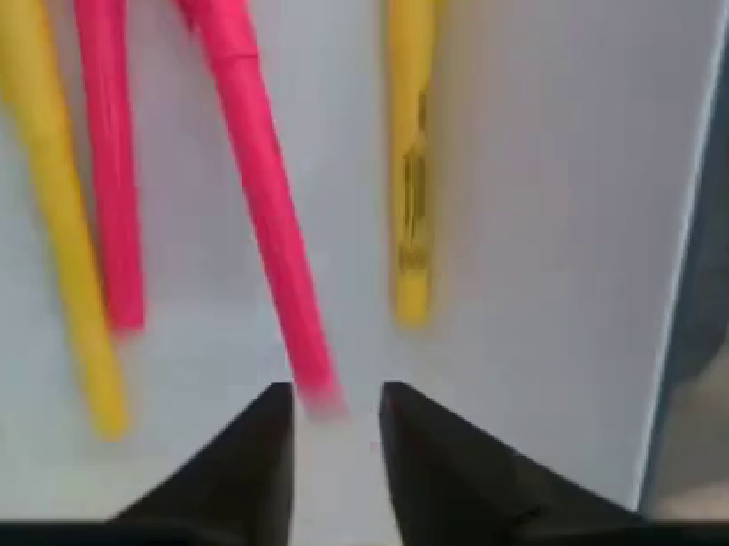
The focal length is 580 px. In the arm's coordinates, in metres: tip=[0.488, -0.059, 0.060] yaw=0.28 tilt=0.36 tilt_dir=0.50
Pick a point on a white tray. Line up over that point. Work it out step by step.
White tray: pixel (568, 200)
Where the gripper would land: (259, 334)
Error right in the picture ~ 0.045 m
Error up in the picture ~ 0.039 m
Picture right, in the arm's axes = (cos(yaw), sin(yaw)) = (cos(0.28), sin(0.28)) = (0.961, 0.276)
Picture up, in the arm's axes = (-sin(yaw), cos(yaw)) = (-0.276, 0.961)
Move = error right * picture right + error up * picture up = 0.045 * (0.961, 0.276) + 0.039 * (-0.276, 0.961) = (0.032, 0.050) m
Target = tip + move = (0.488, -0.059) + (0.032, 0.050) = (0.520, -0.009) m
Distance to move = sqrt(0.032**2 + 0.050**2) = 0.059 m
Lined up to begin with (within 0.02 m)? 0.059 >= 0.02, so no
